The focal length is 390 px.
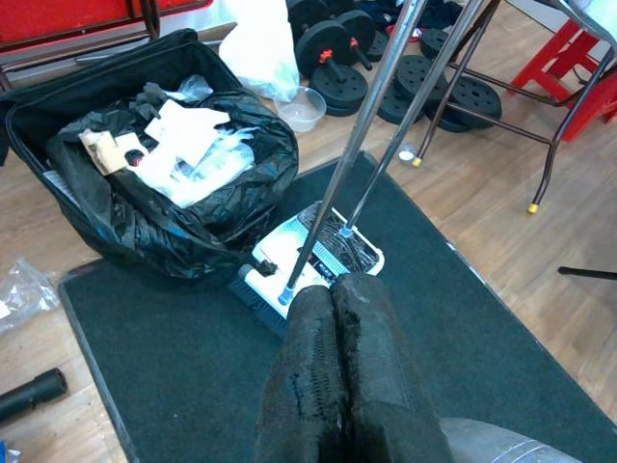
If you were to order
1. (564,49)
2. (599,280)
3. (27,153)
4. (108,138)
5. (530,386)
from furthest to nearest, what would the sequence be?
(564,49) → (599,280) → (530,386) → (108,138) → (27,153)

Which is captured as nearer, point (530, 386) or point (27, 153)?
point (27, 153)

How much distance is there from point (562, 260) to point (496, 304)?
12.86 inches

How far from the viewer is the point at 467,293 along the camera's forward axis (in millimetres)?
1048

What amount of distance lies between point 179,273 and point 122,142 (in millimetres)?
327

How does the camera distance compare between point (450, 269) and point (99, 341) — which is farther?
point (450, 269)

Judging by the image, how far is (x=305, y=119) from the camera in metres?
1.24

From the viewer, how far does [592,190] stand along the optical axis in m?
1.38

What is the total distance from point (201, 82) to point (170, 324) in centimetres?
57.3

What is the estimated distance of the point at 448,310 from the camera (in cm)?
101.1

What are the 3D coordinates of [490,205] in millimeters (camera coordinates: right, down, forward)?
(567, -82, 1239)

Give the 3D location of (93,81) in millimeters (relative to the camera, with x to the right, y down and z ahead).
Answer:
(-451, -308, 789)

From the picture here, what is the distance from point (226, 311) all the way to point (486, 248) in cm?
77.2

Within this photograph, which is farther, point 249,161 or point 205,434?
point 249,161

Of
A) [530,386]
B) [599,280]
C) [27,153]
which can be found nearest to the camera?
[27,153]

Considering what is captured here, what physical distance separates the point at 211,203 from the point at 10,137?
37.4 cm

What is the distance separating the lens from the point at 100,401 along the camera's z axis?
74.2 cm

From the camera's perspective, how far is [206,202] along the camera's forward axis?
0.82 meters

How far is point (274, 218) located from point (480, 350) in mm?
624

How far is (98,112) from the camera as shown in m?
0.82

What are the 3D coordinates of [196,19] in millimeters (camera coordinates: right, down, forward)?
(-362, -654, 1188)

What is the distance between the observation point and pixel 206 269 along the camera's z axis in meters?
0.81

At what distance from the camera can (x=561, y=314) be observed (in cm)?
109.0
